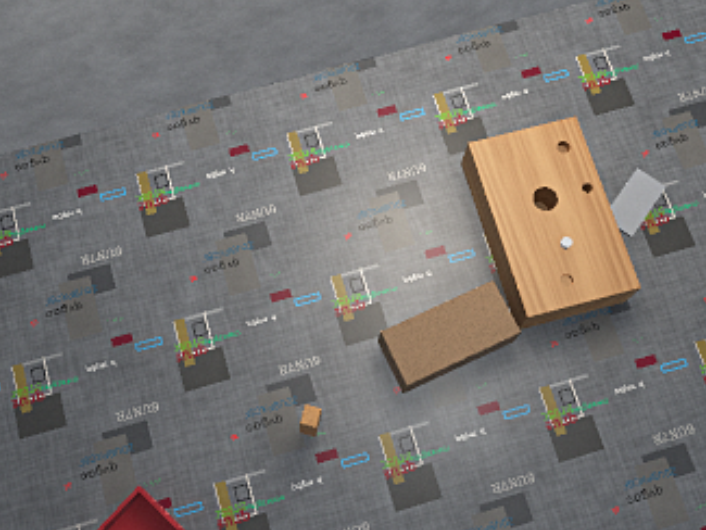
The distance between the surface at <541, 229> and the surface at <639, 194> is 12.7 centimetres.
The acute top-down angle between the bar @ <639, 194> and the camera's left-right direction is 54 degrees.
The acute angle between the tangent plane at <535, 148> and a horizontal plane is 0 degrees.
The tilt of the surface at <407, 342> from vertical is 90 degrees.
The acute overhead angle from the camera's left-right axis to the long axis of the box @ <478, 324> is 25 degrees.
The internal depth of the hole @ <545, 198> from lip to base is 4.0 centimetres.
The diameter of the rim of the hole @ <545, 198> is 2.3 centimetres.
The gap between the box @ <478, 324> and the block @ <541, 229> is 0.9 centimetres.
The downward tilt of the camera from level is 74 degrees.
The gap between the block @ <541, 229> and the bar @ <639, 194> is 0.7 centimetres.
